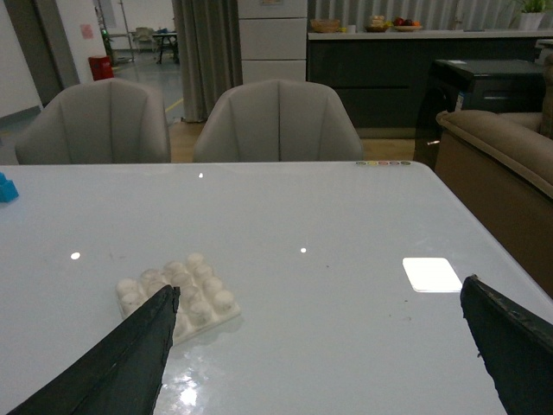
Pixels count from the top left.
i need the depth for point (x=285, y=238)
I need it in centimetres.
about 59.9 cm
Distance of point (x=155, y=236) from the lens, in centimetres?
about 60.8 cm
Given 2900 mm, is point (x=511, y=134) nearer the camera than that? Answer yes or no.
yes
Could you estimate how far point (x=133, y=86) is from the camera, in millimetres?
about 1042 mm
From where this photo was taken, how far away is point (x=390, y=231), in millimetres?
about 612 mm
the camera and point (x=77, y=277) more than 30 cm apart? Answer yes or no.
yes
